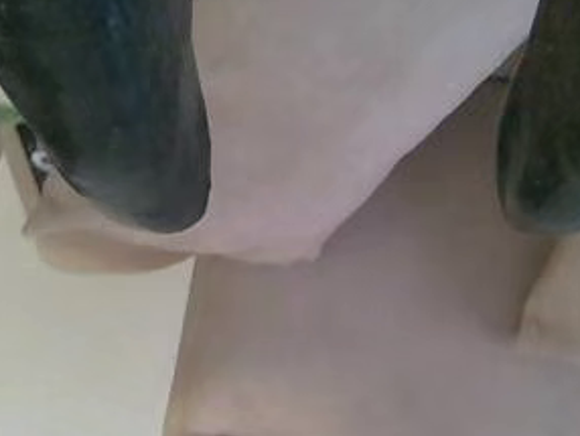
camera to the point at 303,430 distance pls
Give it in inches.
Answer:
31.2
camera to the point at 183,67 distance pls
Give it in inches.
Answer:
3.2
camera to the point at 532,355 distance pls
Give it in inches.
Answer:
32.3
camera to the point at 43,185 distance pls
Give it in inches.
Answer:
31.3
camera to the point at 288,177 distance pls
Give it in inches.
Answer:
23.4
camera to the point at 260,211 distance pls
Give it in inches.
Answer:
24.8
